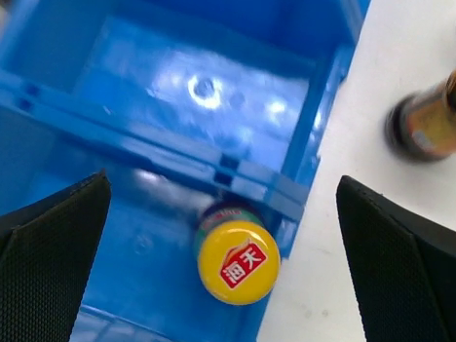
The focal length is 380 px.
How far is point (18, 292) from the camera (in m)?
0.09
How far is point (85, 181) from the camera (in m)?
0.14
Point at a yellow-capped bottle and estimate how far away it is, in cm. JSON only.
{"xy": [239, 258], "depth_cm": 15.2}
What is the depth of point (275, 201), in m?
0.25
